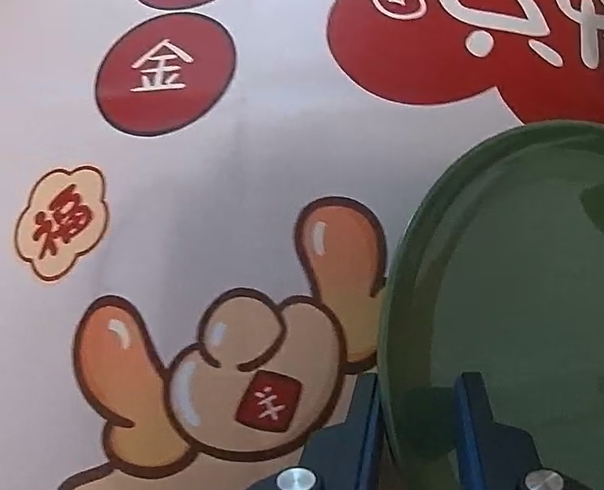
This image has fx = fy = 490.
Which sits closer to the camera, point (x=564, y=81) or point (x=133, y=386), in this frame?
point (x=133, y=386)

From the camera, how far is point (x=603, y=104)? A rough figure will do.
approx. 186 millimetres

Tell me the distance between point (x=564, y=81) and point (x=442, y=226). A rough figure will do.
approx. 110 millimetres

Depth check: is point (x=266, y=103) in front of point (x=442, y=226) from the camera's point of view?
no

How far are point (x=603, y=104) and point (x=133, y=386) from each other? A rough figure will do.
approx. 219 millimetres

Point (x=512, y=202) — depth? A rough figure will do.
approx. 150 millimetres

